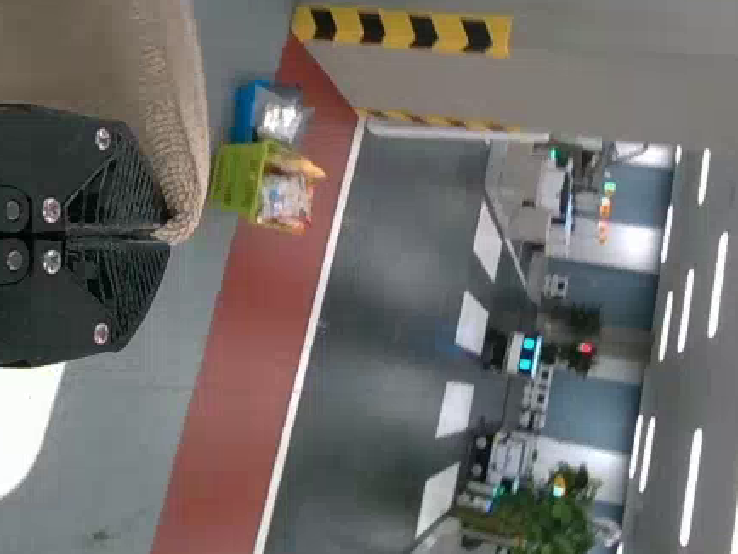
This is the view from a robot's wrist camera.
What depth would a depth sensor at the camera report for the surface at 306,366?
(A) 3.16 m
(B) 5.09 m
A
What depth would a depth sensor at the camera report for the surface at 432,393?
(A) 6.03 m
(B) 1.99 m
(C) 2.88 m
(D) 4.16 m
A
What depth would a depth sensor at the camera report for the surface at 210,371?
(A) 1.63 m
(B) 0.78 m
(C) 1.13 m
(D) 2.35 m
D
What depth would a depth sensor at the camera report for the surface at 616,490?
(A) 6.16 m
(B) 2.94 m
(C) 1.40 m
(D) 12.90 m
D
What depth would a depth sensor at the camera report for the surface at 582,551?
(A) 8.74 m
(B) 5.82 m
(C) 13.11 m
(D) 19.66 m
A
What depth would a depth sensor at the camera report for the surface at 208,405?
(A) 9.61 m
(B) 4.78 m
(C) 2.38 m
C
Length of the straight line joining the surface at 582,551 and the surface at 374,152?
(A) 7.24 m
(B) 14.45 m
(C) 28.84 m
A
